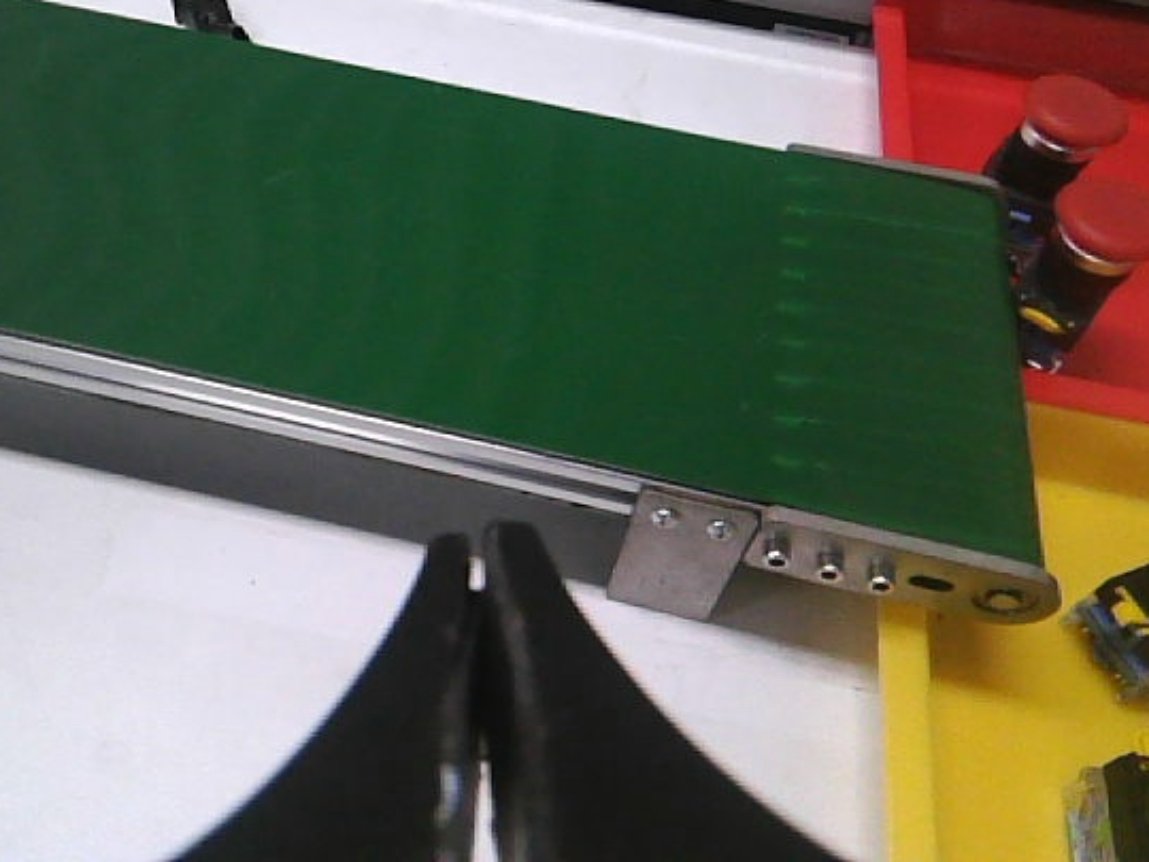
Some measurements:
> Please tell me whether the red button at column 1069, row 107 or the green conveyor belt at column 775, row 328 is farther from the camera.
the red button
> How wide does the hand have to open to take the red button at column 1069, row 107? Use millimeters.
36 millimeters
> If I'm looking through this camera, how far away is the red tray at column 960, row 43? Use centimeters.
51.7 centimeters
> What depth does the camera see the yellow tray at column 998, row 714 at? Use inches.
12.8 inches
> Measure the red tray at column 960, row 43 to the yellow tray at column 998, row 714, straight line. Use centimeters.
33.0 centimeters
